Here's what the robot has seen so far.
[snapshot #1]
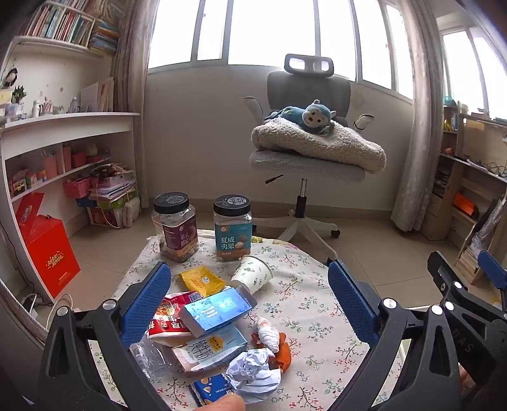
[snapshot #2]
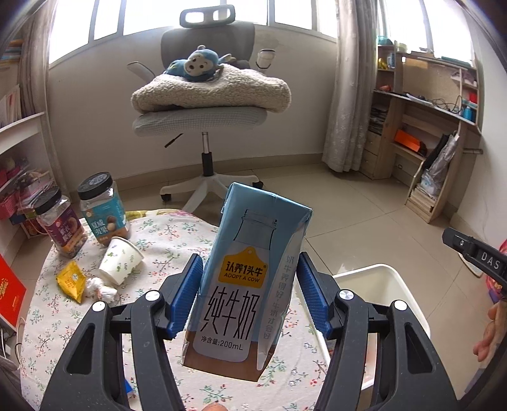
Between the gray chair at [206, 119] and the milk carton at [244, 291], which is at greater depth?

gray chair

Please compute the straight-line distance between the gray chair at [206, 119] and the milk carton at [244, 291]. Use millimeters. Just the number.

581

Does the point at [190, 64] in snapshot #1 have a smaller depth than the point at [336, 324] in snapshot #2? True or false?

false

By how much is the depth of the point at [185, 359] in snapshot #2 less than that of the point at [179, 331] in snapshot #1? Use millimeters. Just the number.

177

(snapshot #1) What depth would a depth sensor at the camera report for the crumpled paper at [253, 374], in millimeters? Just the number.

188

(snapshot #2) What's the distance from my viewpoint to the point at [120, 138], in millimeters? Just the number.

1010

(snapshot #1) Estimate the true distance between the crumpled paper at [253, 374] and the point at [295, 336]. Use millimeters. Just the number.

148

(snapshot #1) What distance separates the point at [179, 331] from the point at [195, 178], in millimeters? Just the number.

1232

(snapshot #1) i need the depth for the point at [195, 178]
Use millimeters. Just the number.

1380

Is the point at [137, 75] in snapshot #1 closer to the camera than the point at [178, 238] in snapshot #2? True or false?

false

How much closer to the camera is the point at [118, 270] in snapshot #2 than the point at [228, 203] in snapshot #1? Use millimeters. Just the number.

192

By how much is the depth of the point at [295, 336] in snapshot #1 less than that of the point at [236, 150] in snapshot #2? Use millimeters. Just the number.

1022

